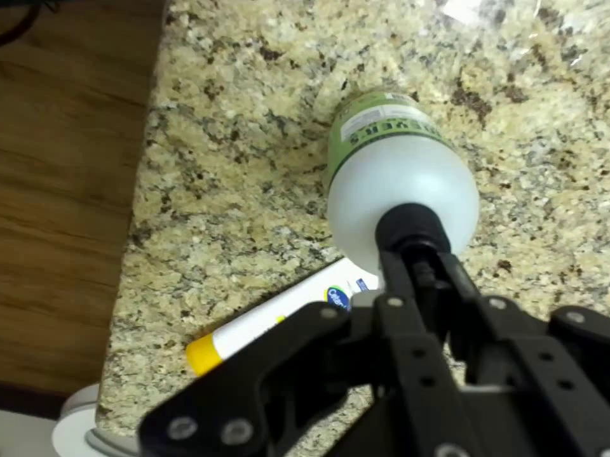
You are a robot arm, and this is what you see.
Please verify whether the lens is less than 21 centimetres from point [126, 313]. No.
Which one is deeper in the image, point [504, 25] or the countertop at [600, 209]? The countertop at [600, 209].
How much distance separates the camera from point [309, 150] in centimeters? 31.3 centimetres.
quick q: point [438, 233] farther from cam than point [211, 379]? Yes.
Work out how far point [17, 145] is from the camera's viewpoint. Give it in centimeters. 117.9 centimetres.
Checking: how far is point [23, 208] from my camera right now in centimeters? 126.4 centimetres.
